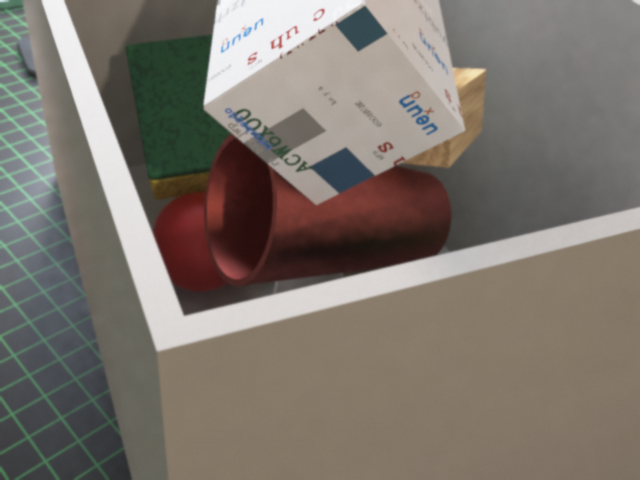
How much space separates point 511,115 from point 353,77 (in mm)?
207

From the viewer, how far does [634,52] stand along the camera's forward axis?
0.322 m

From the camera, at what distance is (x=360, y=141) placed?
25.8cm

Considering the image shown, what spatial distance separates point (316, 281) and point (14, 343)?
0.183 metres

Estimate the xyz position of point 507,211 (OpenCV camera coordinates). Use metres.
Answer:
(0.118, -0.018, 0.434)

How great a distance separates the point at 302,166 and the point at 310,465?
11.9cm

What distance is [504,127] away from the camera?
42.0 centimetres

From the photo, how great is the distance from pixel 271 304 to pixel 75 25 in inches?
14.97

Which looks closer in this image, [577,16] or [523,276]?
[523,276]

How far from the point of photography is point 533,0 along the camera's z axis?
1.234 ft

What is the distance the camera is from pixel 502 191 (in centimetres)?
43.4

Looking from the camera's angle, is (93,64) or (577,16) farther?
(93,64)

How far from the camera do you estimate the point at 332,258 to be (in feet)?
0.997

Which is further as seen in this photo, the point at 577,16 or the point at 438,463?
the point at 577,16

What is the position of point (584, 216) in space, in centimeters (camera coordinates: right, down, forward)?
(14.3, -1.3, 37.3)

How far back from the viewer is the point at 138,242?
0.528 feet

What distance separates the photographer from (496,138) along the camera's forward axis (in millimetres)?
429
